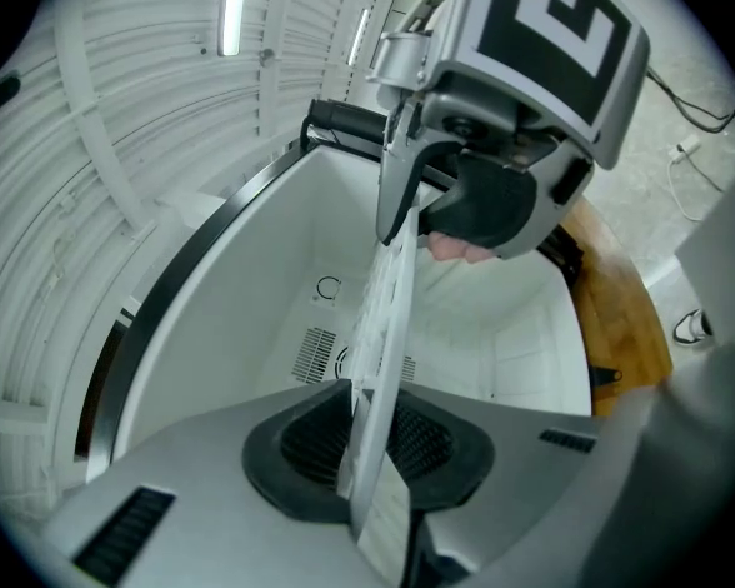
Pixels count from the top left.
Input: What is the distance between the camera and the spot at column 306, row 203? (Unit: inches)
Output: ~8.3 inches
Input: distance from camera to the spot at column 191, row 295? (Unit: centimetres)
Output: ~8.4 centimetres
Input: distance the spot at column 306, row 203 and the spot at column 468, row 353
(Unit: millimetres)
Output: ~397 millimetres
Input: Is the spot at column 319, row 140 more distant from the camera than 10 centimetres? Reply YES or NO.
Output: YES
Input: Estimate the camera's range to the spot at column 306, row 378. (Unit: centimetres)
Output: ~26.7 centimetres
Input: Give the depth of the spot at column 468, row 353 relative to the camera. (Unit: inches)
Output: ~14.1 inches
